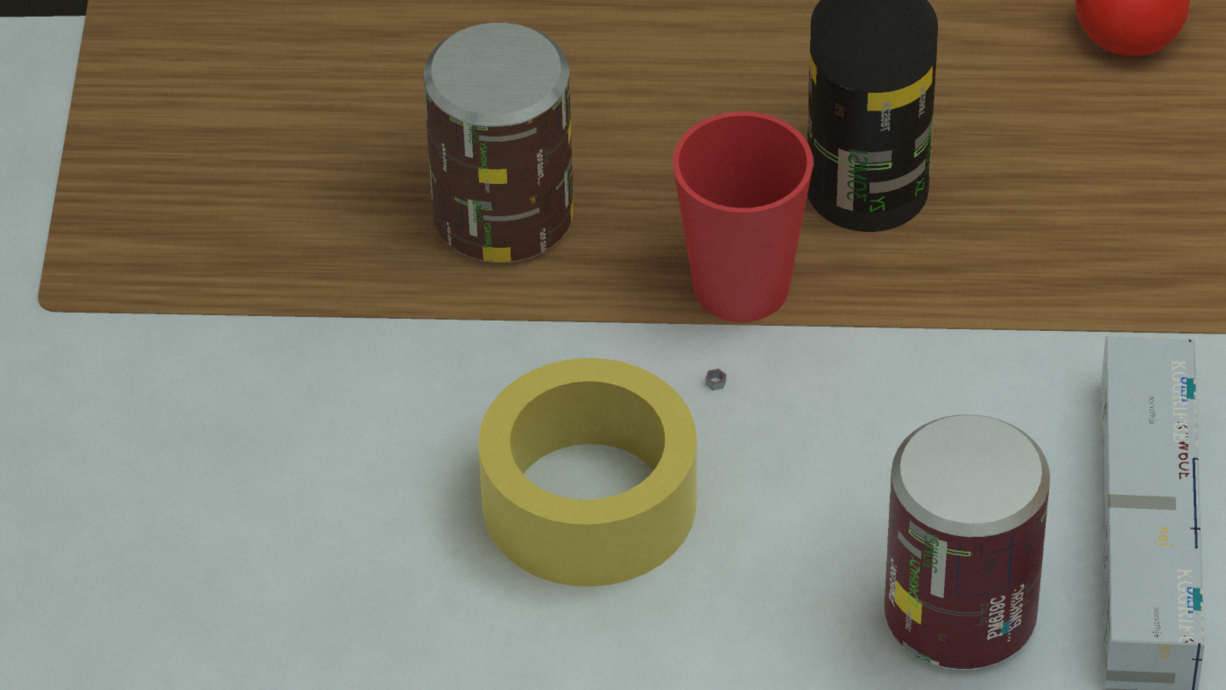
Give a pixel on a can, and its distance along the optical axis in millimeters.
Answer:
[965, 541], 2013 millimeters

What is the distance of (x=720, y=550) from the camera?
2.143m

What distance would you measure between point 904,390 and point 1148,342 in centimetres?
12.7

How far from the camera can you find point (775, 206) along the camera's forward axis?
2.166m

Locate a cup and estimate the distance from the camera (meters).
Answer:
[742,210], 2.165 meters

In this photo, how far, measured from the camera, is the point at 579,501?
2.102 metres

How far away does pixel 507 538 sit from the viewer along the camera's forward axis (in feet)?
6.985

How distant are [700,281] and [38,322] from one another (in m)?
0.343

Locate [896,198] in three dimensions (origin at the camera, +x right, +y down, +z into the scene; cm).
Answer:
(14.7, -7.6, 226.6)

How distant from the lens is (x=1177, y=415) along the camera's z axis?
7.041 feet

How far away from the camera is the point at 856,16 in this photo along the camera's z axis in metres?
2.185

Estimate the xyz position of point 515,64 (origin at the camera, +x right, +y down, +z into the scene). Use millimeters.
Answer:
(-50, -143, 2212)

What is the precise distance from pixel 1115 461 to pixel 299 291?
437 millimetres

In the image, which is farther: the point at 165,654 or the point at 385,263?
the point at 385,263

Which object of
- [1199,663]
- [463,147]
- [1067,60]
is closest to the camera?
[1199,663]

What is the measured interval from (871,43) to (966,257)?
144 mm

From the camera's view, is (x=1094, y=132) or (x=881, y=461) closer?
(x=881, y=461)

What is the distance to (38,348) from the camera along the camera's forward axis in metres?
2.238

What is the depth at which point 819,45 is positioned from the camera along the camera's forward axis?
86.74 inches
